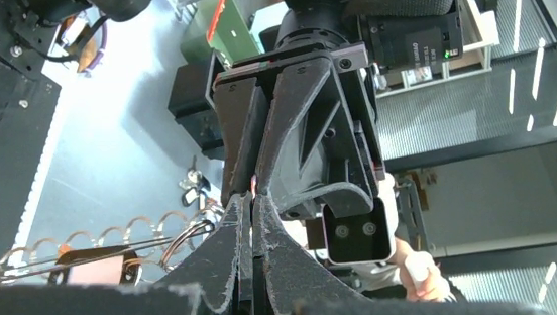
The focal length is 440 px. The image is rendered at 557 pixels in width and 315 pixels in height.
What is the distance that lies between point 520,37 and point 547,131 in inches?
40.01

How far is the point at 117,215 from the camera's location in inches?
21.17

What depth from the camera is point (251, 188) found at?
16.1 cm

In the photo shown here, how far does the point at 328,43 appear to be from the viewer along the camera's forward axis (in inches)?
10.34

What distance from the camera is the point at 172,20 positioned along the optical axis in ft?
2.58

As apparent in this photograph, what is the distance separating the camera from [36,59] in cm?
45.7

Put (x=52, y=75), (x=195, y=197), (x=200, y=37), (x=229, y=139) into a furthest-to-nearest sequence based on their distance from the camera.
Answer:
(x=200, y=37) > (x=195, y=197) > (x=52, y=75) > (x=229, y=139)

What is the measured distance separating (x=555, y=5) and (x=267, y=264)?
16.464 ft

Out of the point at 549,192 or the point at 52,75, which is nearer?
the point at 52,75

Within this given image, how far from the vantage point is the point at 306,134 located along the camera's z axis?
0.20m

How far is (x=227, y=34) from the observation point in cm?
95.8

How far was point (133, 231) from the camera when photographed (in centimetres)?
55.9

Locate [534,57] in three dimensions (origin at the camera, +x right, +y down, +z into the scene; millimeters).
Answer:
(2496, -985, 4361)

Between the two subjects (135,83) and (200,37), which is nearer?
(135,83)

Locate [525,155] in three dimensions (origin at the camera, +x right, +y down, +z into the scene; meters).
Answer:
(2.281, -0.016, 4.151)

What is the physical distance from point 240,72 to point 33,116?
0.33m

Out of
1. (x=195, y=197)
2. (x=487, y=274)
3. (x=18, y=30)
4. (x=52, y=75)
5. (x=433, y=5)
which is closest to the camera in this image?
(x=433, y=5)

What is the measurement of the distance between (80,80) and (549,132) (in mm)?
4418

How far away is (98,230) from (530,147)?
4414mm

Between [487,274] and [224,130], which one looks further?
[487,274]

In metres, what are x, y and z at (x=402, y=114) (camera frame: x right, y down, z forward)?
(1.309, -0.460, 4.725)

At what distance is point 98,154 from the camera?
527 mm

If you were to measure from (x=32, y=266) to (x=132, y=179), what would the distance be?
0.20 metres
